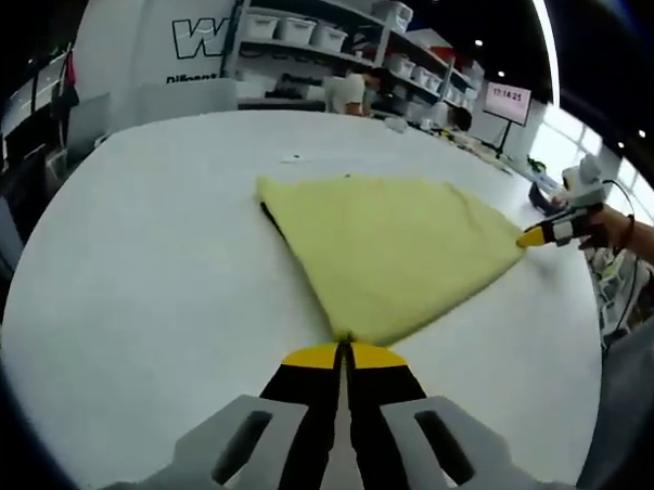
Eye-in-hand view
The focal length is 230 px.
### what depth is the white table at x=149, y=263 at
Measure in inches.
Approx. 5.8 inches

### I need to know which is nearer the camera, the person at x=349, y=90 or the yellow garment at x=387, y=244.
The yellow garment

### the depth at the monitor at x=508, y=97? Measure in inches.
Approx. 50.2 inches

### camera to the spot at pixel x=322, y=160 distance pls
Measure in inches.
Approx. 14.9 inches

